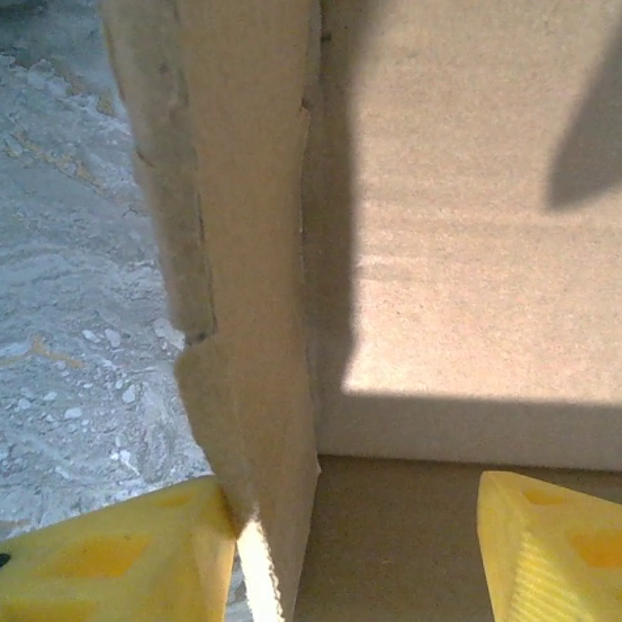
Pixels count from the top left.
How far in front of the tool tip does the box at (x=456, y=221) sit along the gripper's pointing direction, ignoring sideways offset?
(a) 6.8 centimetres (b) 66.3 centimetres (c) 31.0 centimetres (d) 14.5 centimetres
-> a
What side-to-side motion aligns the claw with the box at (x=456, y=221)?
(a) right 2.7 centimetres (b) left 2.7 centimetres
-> a
